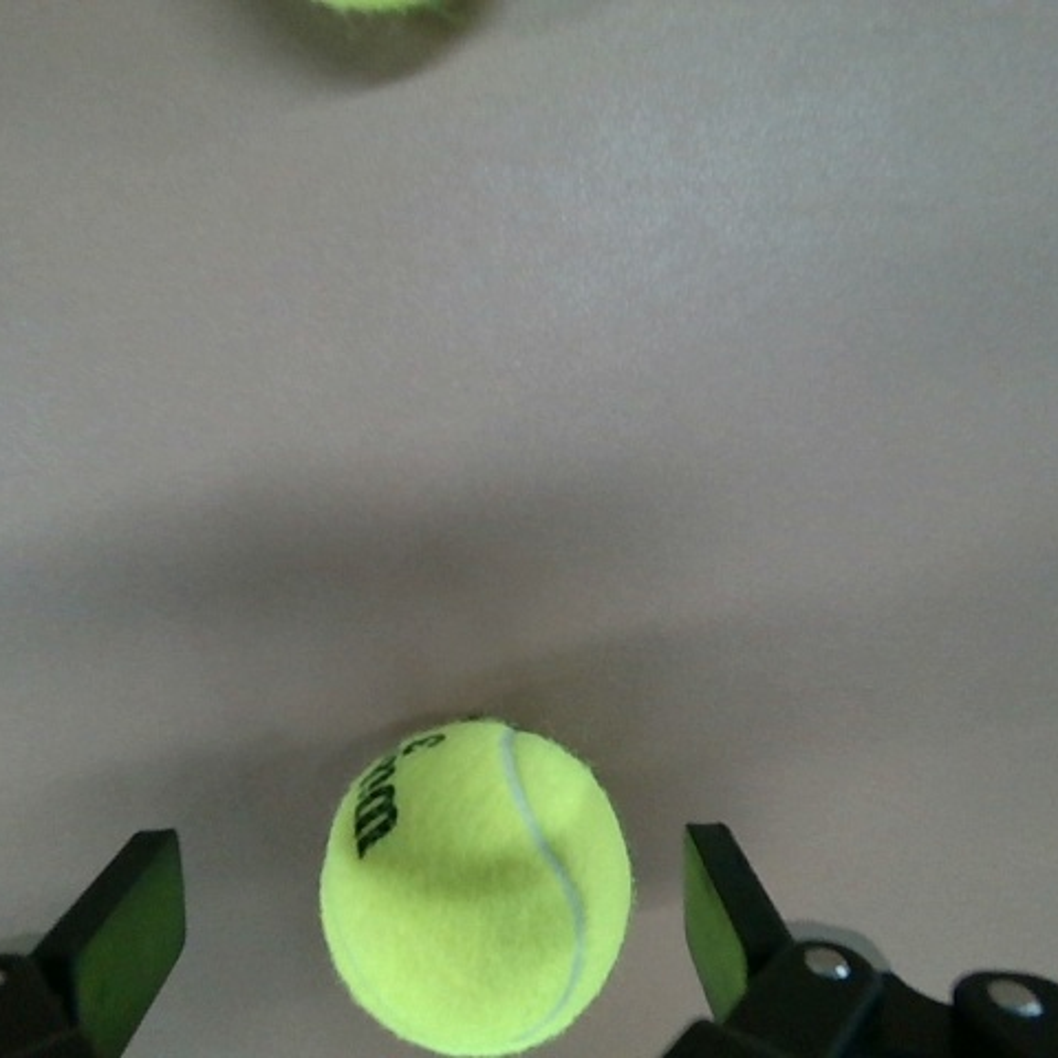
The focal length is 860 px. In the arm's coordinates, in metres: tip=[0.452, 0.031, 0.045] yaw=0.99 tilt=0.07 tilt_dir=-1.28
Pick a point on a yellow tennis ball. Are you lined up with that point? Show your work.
Yellow tennis ball: pixel (477, 869)
Spot straight below the gripper: (433, 842)
Gap right in the picture ≈ 0.009 m
Gap up in the picture ≈ -0.004 m
Picture right, in the arm's axes = (cos(yaw), sin(yaw)) = (cos(0.99), sin(0.99)) = (0.549, 0.836)
Picture up, in the arm's axes = (-sin(yaw), cos(yaw)) = (-0.836, 0.549)
Move = gap right × picture right + gap up × picture up = 0.009 × (0.549, 0.836) + (-0.004) × (-0.836, 0.549) = (0.008, 0.005) m
Target = tip + move = (0.452, 0.031) + (0.008, 0.005) = (0.460, 0.036) m
Distance to move = √(0.008² + 0.005²) = 0.009 m
Lined up (within 0.02 m)? 0.009 < 0.02, so yes
